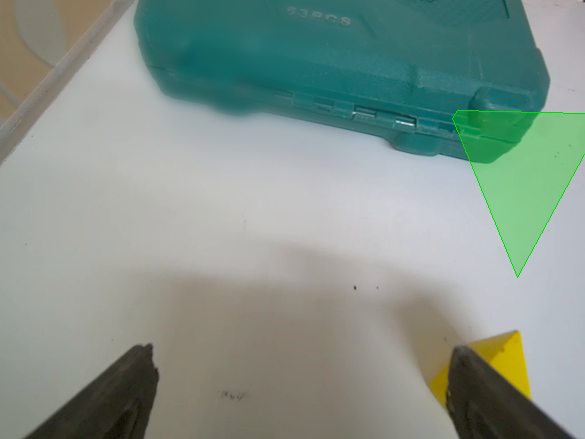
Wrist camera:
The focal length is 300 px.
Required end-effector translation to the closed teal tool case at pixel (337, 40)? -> For the jaws to reach the closed teal tool case at pixel (337, 40), they need to travel 2.0 cm to the right, 8.3 cm up and 12.4 cm forward.
